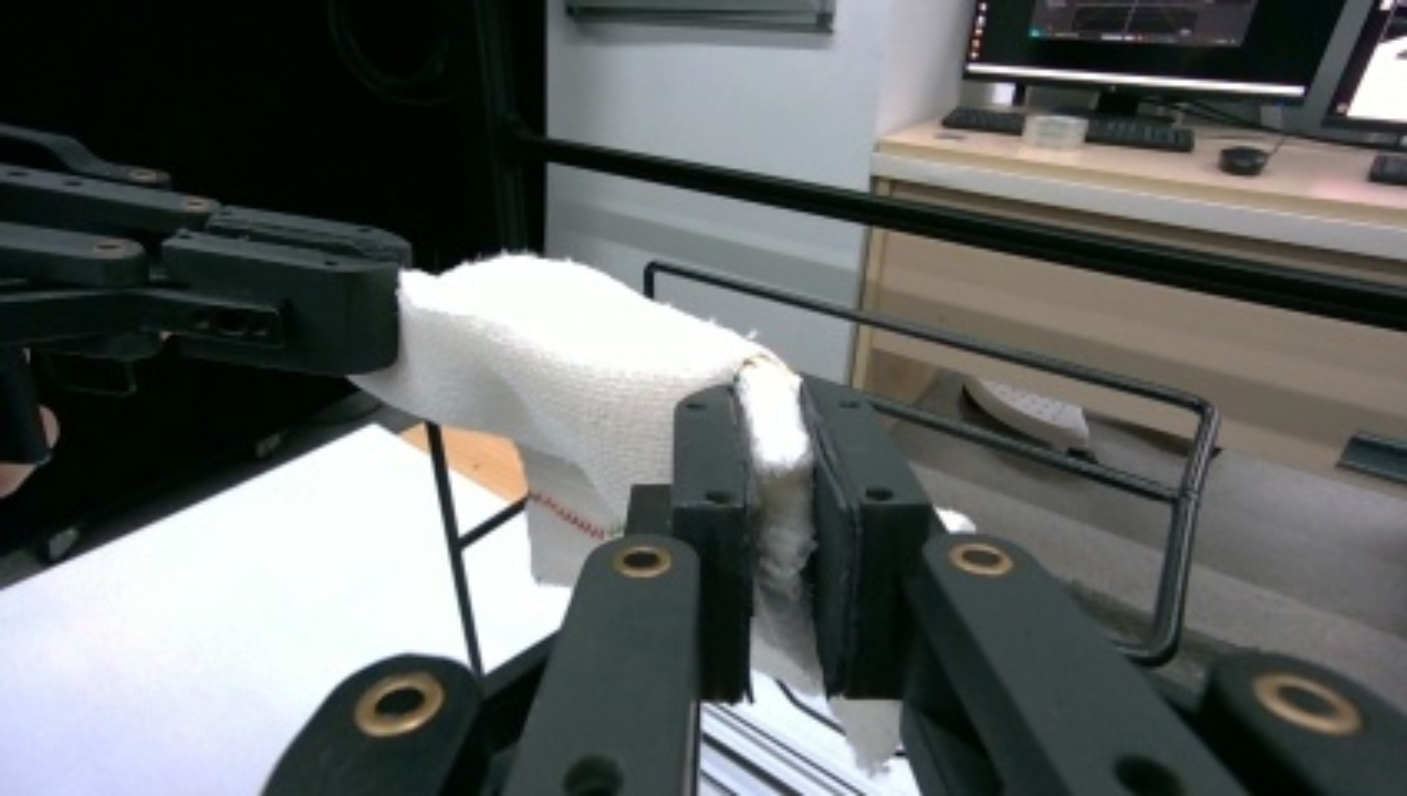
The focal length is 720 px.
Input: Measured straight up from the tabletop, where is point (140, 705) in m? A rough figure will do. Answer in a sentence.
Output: Point (140, 705) is 0.00 meters above the tabletop.
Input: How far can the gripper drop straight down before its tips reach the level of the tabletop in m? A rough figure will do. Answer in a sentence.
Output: The fingertips are 0.30 meters off the tabletop.
